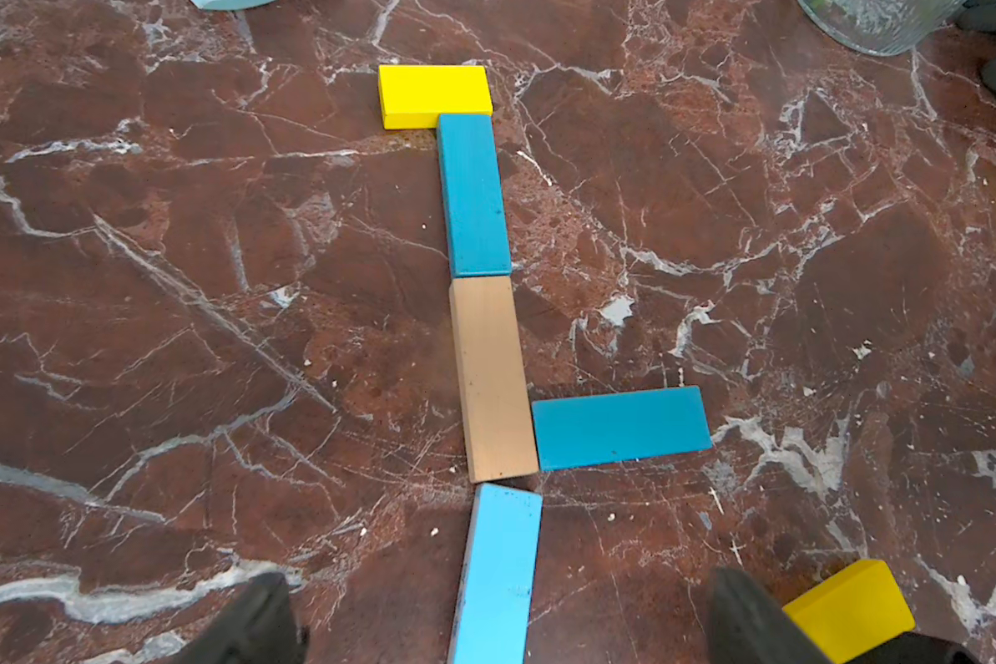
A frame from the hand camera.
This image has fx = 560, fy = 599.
1. Give me the range from the camera to the teal block @ 472,181. I need it in meters. Number only.
0.298
2. For a 0.02 meters opening, is the tan block @ 499,435 narrow enough?
no
3. From the camera, how far is the tan block @ 499,435, in meters? Number only.
0.256
4. what is distance of the light-blue block @ 505,525 to the camera
I need it in meters. Number only.
0.244
